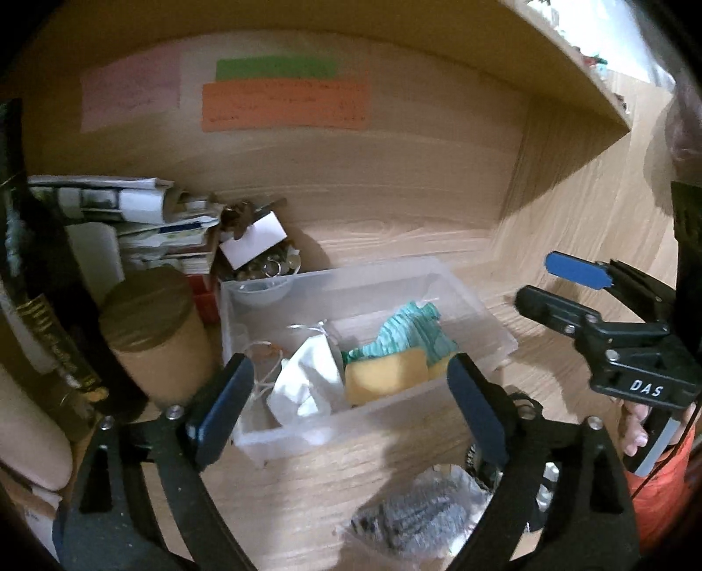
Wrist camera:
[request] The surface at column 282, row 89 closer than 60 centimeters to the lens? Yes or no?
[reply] Yes.
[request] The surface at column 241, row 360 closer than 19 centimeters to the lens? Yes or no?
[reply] Yes.
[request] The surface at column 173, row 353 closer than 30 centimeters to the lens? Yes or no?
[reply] Yes.
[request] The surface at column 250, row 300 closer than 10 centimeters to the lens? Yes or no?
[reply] No.
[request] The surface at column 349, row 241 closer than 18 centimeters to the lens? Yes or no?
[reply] No.
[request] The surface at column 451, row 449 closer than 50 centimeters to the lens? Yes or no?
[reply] Yes.
